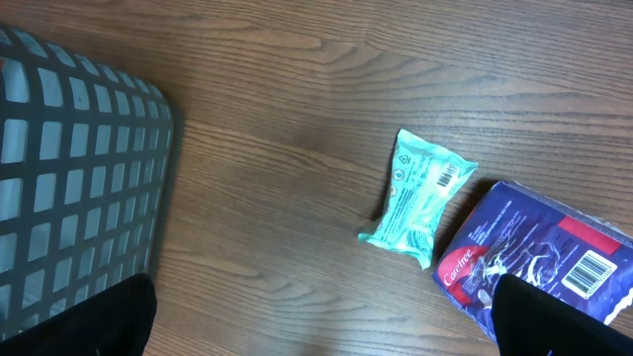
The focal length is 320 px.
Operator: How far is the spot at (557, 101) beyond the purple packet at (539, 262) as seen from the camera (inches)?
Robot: 2.8
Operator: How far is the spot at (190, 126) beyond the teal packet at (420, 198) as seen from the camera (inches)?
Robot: 2.6
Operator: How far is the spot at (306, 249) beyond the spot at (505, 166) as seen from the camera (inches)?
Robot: 2.1
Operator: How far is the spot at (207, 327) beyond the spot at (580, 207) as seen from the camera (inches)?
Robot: 4.0
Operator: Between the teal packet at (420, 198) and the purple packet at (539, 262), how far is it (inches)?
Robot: 4.5
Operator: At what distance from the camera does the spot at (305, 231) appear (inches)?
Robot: 15.2
